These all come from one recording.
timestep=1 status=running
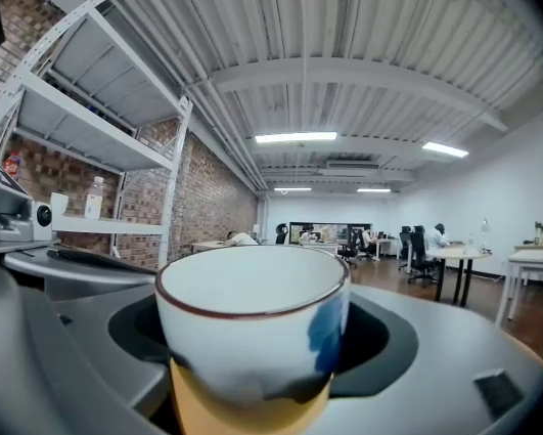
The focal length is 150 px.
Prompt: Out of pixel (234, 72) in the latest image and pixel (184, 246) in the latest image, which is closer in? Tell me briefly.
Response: Closer: pixel (234, 72) in the latest image

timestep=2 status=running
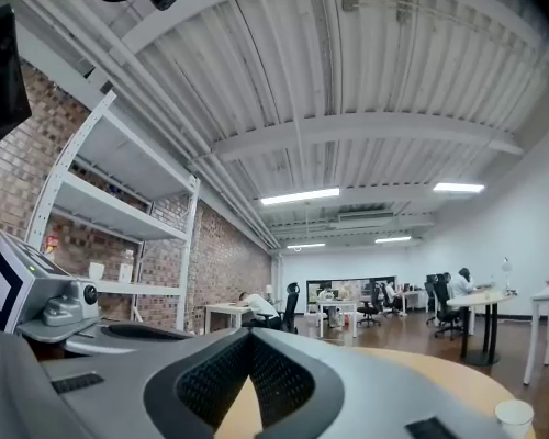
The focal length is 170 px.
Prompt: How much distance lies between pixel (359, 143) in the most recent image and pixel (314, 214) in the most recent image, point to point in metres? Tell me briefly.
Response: roughly 2.23 m

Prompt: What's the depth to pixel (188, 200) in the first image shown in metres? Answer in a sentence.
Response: It's about 1.86 m away.

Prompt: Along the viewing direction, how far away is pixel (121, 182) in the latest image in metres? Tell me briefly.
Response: 1.04 m.

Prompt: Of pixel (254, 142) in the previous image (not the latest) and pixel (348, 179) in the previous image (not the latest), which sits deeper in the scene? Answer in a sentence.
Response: The more distant is pixel (348, 179) in the previous image (not the latest).

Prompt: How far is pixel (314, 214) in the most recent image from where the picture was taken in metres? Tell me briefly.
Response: Maybe 4.16 m.

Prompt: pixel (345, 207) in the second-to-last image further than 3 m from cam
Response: Yes.

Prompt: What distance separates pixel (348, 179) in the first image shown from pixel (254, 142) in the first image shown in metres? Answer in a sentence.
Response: It's about 3.10 m.

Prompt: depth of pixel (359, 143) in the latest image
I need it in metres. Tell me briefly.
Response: Approximately 2.13 m.

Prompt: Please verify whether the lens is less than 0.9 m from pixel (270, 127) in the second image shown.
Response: No.

